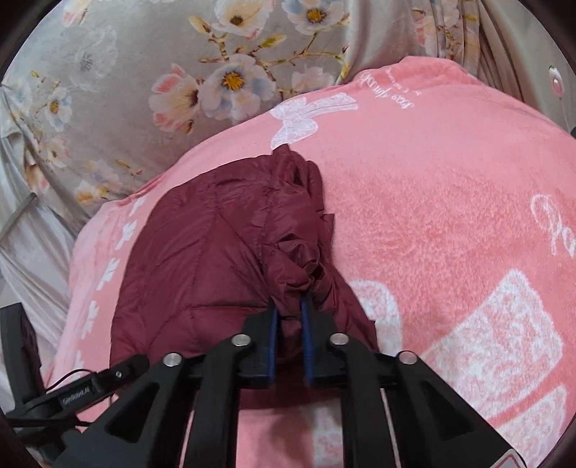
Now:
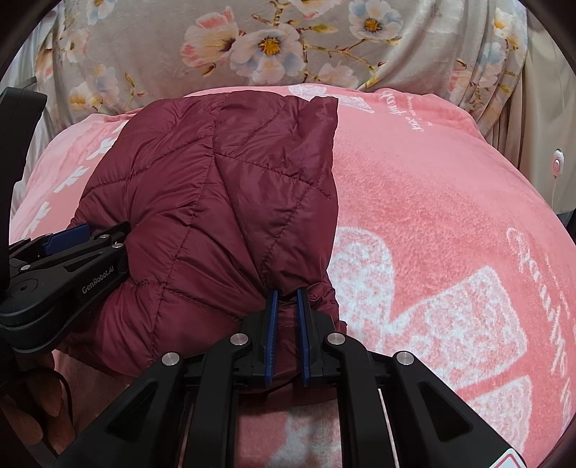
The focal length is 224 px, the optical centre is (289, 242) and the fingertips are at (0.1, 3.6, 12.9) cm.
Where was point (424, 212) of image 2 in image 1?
[431, 228]
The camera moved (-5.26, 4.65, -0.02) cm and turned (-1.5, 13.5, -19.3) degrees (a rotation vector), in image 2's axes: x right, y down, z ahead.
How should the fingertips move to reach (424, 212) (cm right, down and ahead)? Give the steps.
In image 1: (431, 228)
Lens distortion: noticeable, but triangulation still works here
Corrected for the turn = (431, 228) rotated by (1.5, -13.5, 19.3) degrees = (364, 258)
Shift in x = 364 - 424 = -60 px
Pixels from centre = 364 - 289 = 75 px
Depth = (focal length · move right - pixels from centre · move ahead) / shift = (224 · (-5.26) - 75 · (-0.02)) / (-60) = (-1178.24 - (-1.5)) / (-60) = -1176.74 / (-60) = 19.6 cm
Right of the camera ≈ 13.7 cm
Down from the camera ≈ -3.1 cm
Offset = (right, down, depth) - fingertips = (13.7, -3.1, 19.6) - (0.1, 3.6, 12.9) = (13.6, -6.7, 6.7) cm
Between the fingers? no
